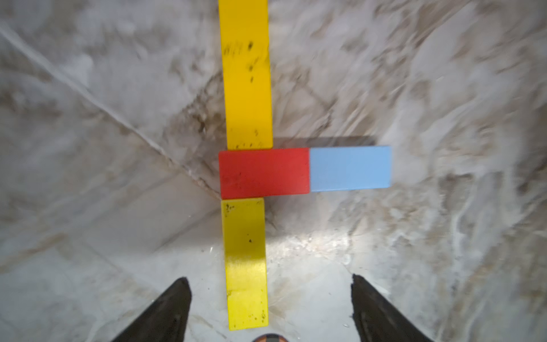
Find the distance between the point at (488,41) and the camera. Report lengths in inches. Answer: Roughly 6.3 inches from the viewpoint.
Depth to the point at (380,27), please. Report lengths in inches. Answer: Approximately 5.8 inches.
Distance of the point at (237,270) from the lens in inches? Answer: That's 5.4 inches.
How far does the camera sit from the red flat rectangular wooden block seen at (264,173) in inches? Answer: I'd say 5.2 inches.
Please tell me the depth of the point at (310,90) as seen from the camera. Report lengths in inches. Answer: Depth: 5.7 inches.
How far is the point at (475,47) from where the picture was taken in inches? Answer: The depth is 6.3 inches.
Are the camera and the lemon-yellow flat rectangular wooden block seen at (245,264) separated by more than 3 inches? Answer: Yes
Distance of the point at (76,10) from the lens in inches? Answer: I'd say 4.8 inches.
